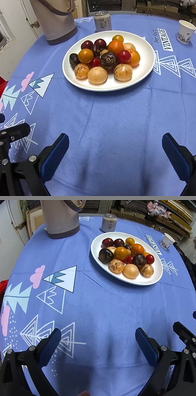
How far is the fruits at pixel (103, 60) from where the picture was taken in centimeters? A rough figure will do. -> About 25 centimetres.
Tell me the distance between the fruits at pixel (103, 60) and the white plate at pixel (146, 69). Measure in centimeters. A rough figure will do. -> About 10 centimetres.
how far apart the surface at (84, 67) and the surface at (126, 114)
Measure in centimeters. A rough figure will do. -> About 15 centimetres.
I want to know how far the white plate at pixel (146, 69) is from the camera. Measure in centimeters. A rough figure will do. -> About 25 centimetres.
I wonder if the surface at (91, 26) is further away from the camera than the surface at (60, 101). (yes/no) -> Yes.
